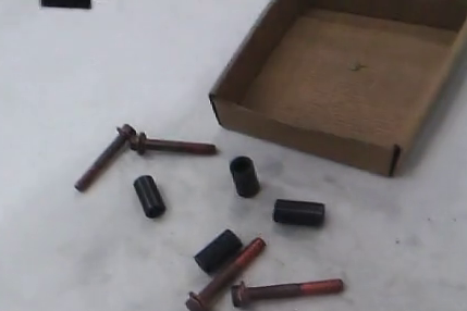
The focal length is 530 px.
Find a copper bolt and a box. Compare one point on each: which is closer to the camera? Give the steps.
Copper bolt: at (243, 295), depth ~ 36.5 cm
Box: at (335, 77), depth ~ 44.3 cm
Depths: 36.5 < 44.3
Answer: copper bolt
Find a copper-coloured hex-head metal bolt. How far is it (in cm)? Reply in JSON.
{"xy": [199, 302], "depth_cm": 37.2}
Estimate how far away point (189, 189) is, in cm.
43.7
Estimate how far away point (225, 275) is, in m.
0.382
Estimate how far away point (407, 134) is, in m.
0.355
